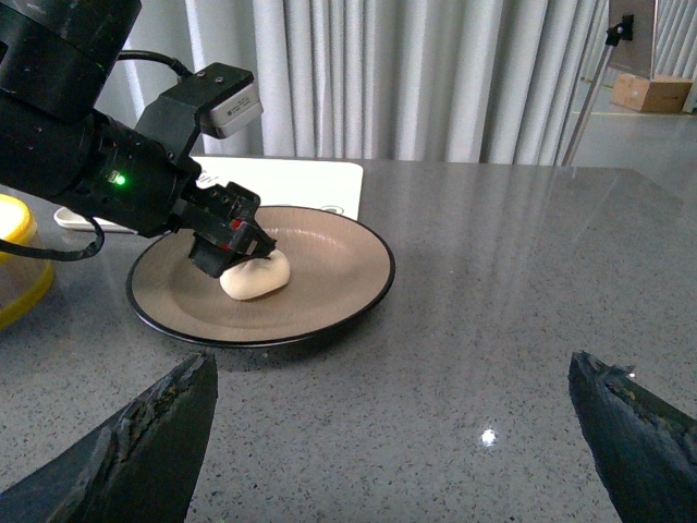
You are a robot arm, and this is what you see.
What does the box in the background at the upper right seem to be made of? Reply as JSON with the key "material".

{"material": "cardboard"}

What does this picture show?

A black robotic gripper reaches down to a pale, rounded object on a dark-rimmed plate, which sits on a speckled grey table in front of a light curtain.

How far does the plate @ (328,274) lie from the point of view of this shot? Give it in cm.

~39.3 centimeters.

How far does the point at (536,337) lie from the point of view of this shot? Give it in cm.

~36.0 centimeters.

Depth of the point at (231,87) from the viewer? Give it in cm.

~27.5 centimeters.

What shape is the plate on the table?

Round

